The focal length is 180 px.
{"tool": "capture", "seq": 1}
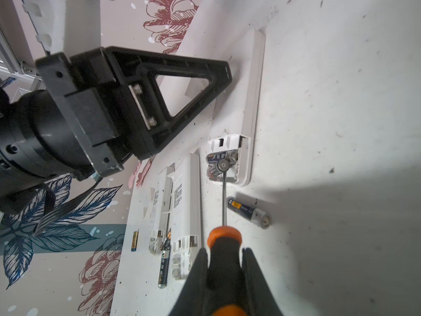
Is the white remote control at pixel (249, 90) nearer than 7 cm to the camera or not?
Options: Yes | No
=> No
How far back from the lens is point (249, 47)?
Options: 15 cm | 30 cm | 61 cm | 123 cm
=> 15 cm
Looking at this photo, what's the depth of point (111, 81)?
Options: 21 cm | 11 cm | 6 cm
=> 11 cm
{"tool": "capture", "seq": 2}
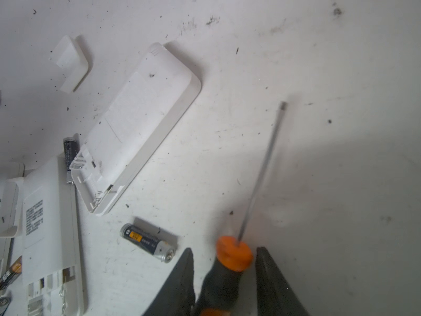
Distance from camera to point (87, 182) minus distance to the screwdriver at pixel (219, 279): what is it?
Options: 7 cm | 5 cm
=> 7 cm
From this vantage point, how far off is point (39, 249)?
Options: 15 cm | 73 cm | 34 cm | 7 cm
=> 15 cm
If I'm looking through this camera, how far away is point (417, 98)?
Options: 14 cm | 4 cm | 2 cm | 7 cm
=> 7 cm
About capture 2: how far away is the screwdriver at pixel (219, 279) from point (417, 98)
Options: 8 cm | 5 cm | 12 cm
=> 12 cm
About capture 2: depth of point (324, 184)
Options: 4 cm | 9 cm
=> 9 cm
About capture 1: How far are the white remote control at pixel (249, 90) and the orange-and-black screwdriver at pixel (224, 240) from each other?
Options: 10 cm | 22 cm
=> 10 cm
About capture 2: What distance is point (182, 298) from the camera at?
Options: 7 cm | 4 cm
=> 7 cm
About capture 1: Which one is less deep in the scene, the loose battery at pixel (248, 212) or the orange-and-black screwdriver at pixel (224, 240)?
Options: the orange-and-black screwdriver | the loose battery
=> the orange-and-black screwdriver
